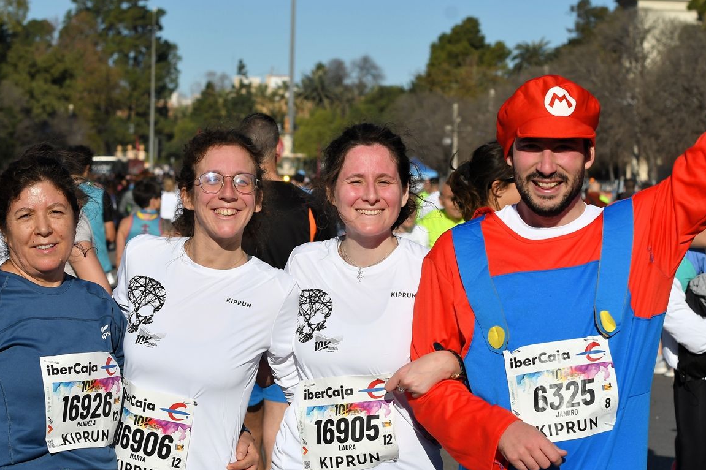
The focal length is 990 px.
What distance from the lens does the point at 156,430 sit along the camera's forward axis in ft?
11.7

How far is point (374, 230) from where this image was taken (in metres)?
3.71

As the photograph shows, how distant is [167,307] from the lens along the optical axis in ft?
12.1

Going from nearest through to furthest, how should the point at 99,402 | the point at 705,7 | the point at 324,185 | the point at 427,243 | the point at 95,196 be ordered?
the point at 99,402
the point at 324,185
the point at 95,196
the point at 427,243
the point at 705,7

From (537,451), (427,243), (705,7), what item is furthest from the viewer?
(705,7)

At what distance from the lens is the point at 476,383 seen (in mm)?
3051

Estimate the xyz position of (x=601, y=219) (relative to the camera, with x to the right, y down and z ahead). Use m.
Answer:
(0.78, -0.05, 3.14)

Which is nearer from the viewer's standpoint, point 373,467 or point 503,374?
point 503,374

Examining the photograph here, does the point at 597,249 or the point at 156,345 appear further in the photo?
the point at 156,345

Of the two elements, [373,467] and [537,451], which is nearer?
[537,451]

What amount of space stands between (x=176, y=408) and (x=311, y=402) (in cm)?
49

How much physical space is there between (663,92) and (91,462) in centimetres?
4570

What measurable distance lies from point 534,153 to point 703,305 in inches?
112

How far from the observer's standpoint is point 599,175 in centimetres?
7492

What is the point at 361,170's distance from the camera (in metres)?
3.80

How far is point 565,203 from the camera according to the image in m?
3.08

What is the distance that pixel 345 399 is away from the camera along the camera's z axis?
3.61m

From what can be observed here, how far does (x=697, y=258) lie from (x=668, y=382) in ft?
19.0

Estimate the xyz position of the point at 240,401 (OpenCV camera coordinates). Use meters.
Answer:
(-0.42, 0.62, 3.69)

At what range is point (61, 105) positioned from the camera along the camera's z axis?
7097 centimetres

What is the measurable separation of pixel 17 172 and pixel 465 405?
68.7 inches

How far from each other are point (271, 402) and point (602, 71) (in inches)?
1859

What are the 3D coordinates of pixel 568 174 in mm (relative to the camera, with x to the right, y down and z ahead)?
(674, -190, 3115)
